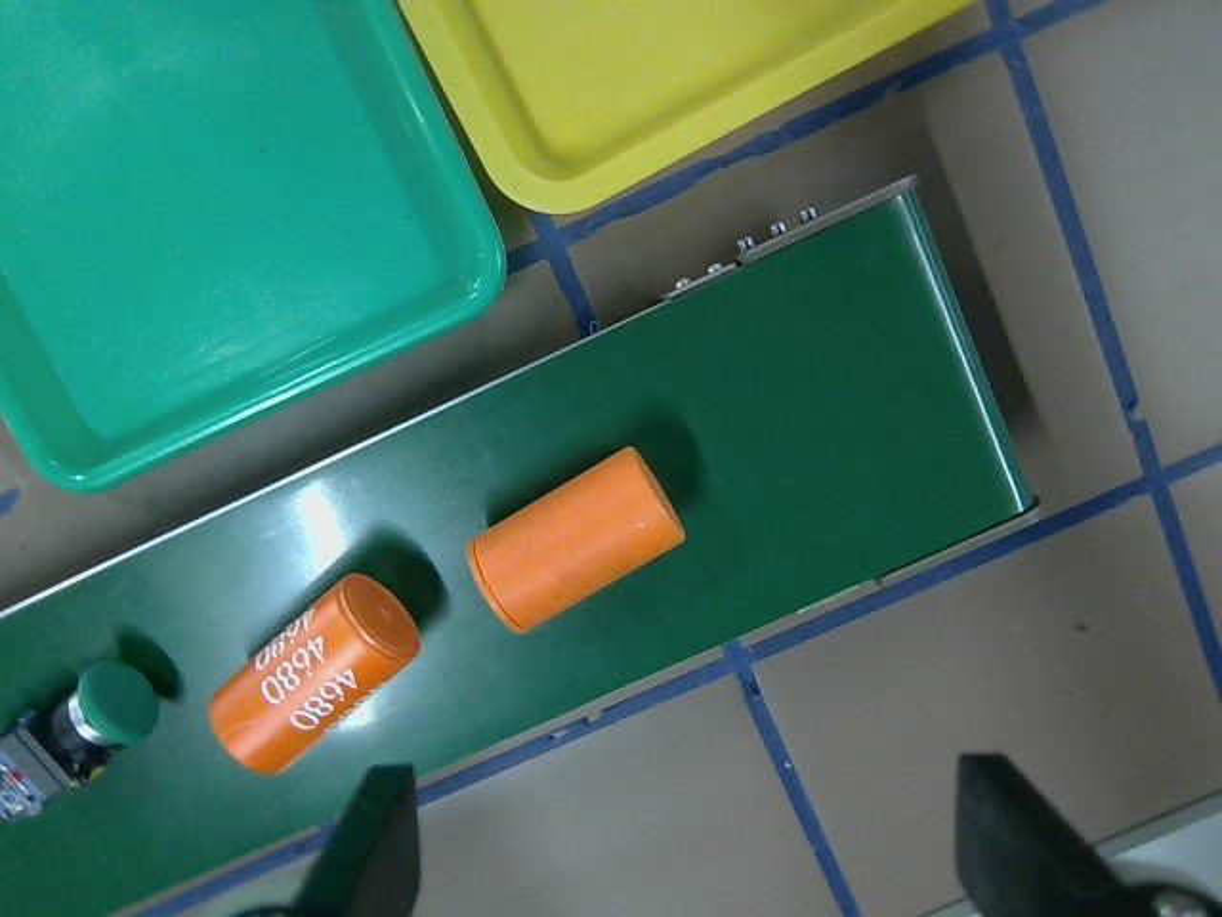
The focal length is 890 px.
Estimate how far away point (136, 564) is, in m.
0.39
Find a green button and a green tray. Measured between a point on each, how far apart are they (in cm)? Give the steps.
Green button: pixel (117, 698), depth ≈ 38.8 cm
Green tray: pixel (243, 214), depth ≈ 42.6 cm
Offset in the image plane ≈ 22.6 cm
Depth offset = 42.6 − 38.8 = 3.8 cm
Straight-line distance = √(offset in the image plane² + depth offset²) = √(22.6² + 3.8²) = 22.9 cm
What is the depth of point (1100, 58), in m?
0.42
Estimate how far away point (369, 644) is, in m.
0.36
